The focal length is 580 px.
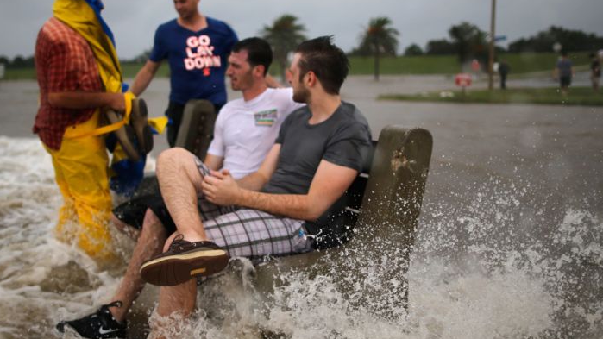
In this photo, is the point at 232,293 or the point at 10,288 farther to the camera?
the point at 10,288

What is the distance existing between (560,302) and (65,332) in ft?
9.04

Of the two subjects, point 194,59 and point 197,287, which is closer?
point 197,287

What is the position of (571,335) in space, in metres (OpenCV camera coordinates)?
(1.39, 0.86, 3.13)

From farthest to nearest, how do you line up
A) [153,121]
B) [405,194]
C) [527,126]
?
[527,126], [153,121], [405,194]

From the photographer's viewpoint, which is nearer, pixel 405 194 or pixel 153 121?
pixel 405 194

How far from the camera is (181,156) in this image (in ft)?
10.1

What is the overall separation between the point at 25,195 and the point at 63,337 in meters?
4.85

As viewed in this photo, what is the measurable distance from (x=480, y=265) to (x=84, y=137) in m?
2.89

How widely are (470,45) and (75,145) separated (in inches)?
1629

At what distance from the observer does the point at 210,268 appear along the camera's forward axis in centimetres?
254

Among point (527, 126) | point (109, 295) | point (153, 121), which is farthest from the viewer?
point (527, 126)

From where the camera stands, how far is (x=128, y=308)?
122 inches

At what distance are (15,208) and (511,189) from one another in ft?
17.7

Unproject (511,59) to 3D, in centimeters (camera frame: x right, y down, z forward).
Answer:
(1161, -607, 3383)

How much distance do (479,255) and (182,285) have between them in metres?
1.92

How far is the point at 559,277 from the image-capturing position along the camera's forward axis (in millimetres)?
3735

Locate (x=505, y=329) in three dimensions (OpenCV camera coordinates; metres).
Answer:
(1.02, 0.81, 3.02)

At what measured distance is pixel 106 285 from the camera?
4.01m

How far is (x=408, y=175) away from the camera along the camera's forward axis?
268cm

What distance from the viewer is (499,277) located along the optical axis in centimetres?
334

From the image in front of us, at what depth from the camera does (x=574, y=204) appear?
18.4 feet

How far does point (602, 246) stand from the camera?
15.6ft
